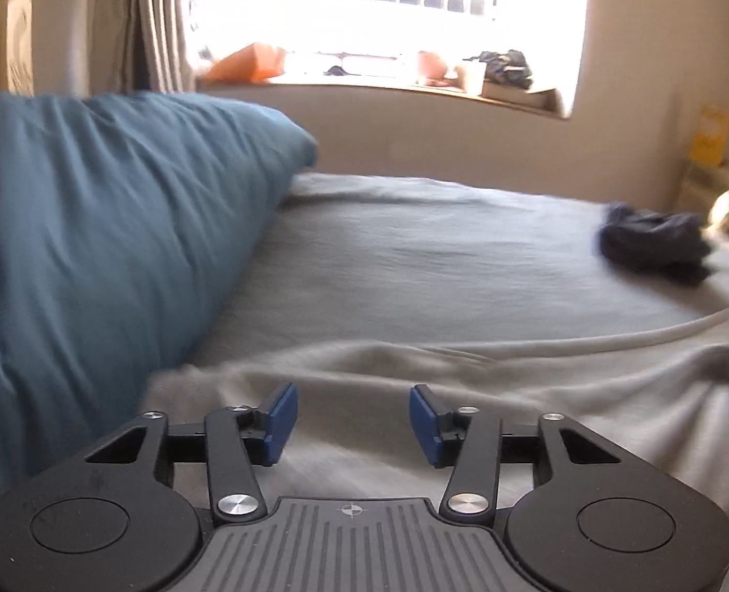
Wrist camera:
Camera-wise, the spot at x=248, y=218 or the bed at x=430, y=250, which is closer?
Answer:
spot at x=248, y=218
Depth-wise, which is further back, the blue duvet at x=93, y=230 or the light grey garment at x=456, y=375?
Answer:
light grey garment
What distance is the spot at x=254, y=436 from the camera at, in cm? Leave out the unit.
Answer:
9.4
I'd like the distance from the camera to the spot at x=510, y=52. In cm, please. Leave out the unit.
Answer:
143.0
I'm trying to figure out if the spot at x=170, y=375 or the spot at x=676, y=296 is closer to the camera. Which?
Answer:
spot at x=170, y=375
